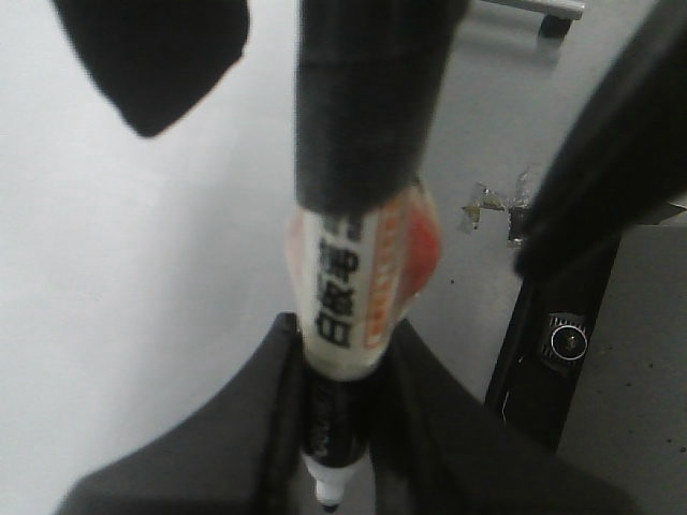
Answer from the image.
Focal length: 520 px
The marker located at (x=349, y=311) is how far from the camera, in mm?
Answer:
88 millimeters.
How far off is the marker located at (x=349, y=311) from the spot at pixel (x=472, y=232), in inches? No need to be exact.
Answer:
38 inches.
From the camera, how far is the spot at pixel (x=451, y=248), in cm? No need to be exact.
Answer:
101 centimeters.
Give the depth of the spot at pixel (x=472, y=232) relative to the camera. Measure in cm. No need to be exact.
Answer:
101 centimeters.
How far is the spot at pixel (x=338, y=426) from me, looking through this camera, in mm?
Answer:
104 millimeters.
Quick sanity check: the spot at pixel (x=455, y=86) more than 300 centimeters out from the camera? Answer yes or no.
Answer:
No.
